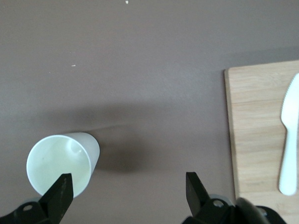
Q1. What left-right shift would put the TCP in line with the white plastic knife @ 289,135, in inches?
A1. It's 8.8 in right.

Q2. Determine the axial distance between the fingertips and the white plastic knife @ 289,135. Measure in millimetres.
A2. 107 mm or so.

